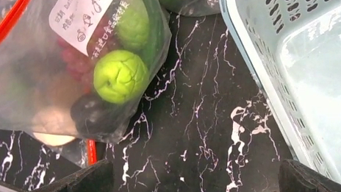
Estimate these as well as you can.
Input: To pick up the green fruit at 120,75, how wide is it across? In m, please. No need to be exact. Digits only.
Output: 0.07
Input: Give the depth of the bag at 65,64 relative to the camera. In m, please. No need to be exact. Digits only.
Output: 0.31
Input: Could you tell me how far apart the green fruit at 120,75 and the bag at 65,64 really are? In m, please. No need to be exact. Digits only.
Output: 0.06
